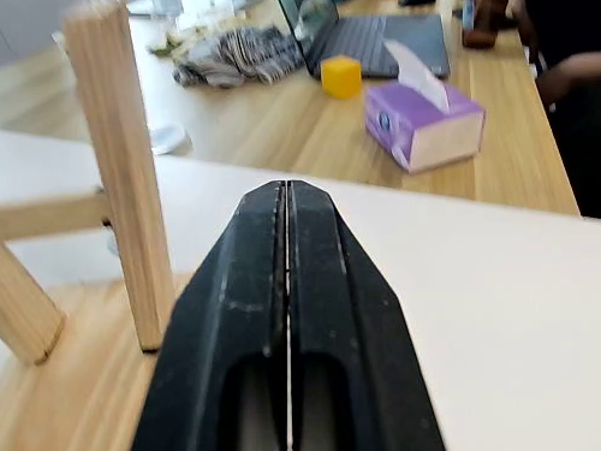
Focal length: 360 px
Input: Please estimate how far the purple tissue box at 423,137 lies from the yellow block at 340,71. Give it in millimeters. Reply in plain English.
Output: The purple tissue box at 423,137 and the yellow block at 340,71 are 195 millimetres apart.
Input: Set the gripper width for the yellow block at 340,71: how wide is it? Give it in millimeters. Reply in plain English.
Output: Width-wise, the yellow block at 340,71 comes in at 56 millimetres.
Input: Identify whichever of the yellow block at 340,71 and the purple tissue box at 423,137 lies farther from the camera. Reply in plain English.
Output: Seen from the camera, of the yellow block at 340,71 and the purple tissue box at 423,137 the further one is the yellow block.
